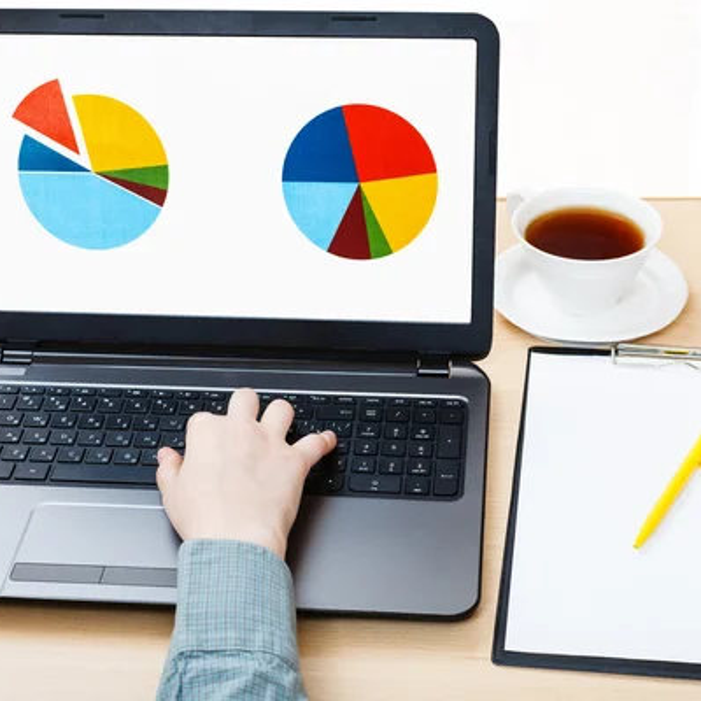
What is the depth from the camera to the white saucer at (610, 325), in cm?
95.8
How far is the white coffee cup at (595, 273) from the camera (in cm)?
93.2
